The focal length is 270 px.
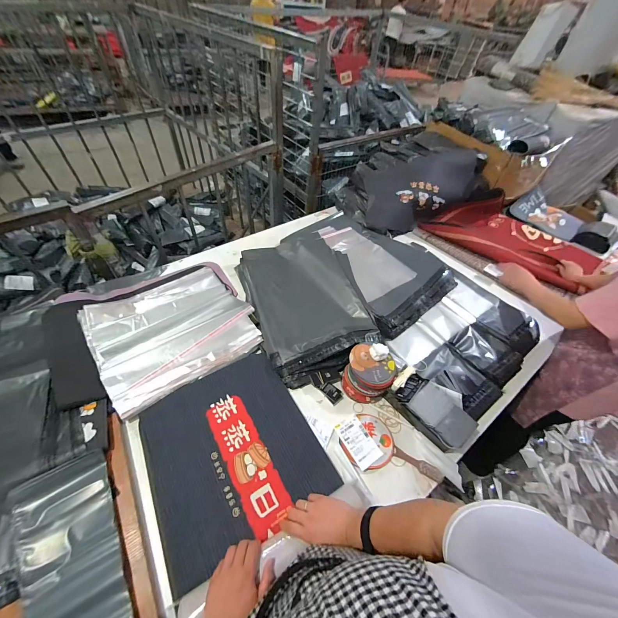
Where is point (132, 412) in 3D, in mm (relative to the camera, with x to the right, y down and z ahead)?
(-499, 294, 767)

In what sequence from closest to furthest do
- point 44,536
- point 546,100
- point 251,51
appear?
point 44,536, point 251,51, point 546,100

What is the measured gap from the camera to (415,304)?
1.040m

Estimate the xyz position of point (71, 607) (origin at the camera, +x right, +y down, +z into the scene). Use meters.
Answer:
(-0.450, 0.567, 0.515)

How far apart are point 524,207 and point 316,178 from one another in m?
1.312

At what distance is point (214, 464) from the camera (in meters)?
0.705

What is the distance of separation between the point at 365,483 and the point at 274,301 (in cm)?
61.9

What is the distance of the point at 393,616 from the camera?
21.9 centimetres

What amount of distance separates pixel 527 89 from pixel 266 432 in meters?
2.488

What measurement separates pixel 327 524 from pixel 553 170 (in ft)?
7.373

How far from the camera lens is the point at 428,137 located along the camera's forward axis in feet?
5.175

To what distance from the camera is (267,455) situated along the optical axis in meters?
0.725

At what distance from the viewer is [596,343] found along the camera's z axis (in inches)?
34.09

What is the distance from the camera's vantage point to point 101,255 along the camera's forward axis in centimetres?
107.2

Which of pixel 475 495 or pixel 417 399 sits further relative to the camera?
pixel 475 495

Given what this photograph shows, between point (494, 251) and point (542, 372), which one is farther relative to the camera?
point (494, 251)

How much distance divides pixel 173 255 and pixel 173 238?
0.112m

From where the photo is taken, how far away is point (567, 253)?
4.707 ft

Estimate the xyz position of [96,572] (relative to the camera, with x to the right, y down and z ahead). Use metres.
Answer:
(-0.430, 0.533, 0.550)

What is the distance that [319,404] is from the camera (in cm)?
82.8

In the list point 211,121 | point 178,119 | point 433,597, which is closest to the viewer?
point 433,597

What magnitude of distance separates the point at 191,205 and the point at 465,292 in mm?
2259

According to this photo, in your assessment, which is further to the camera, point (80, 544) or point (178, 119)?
point (178, 119)
